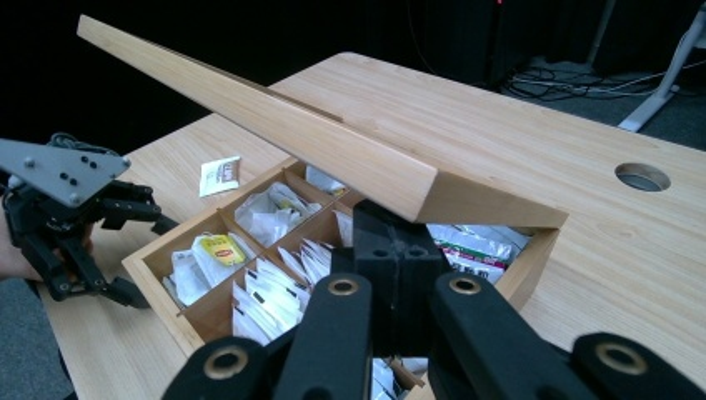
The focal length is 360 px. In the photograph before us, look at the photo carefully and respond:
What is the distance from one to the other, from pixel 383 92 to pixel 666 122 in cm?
165.6

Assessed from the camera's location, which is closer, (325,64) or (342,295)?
(342,295)

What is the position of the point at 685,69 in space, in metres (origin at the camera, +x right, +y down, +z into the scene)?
(1.621, -0.636, 1.756)

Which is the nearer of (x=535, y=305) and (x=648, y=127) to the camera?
(x=535, y=305)

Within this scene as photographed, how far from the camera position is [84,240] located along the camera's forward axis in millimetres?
315

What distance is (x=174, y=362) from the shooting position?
284mm

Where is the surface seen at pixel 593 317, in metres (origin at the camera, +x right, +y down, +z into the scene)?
(0.188, 0.092, 0.280)

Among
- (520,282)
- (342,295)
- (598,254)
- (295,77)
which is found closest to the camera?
(342,295)

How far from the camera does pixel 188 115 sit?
1101 mm

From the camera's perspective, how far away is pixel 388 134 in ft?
1.619

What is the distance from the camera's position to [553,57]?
2056mm

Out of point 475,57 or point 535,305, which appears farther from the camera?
point 475,57

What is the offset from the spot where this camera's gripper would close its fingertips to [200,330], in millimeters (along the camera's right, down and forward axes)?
(-111, 82, 131)

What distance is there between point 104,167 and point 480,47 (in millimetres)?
1799

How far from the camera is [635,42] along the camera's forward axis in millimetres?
1783

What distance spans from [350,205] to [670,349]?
25.4 centimetres

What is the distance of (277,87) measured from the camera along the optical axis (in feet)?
2.089

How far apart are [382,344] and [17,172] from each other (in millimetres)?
290

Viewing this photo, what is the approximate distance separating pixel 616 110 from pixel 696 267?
1.681m

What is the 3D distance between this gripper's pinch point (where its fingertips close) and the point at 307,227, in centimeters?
17.7

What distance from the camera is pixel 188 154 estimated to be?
0.506m

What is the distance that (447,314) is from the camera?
2.58 inches

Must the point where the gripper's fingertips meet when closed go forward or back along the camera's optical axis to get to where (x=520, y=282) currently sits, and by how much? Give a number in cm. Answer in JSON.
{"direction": "forward", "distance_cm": 11.0}

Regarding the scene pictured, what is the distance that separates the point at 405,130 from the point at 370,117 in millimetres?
62

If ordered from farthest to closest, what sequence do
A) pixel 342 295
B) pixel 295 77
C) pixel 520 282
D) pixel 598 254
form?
1. pixel 295 77
2. pixel 598 254
3. pixel 520 282
4. pixel 342 295

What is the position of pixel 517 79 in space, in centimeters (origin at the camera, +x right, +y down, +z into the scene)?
(88.8, -65.0, 194.4)

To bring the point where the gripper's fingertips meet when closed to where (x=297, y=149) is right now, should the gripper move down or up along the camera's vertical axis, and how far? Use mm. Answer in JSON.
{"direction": "up", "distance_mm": 21}
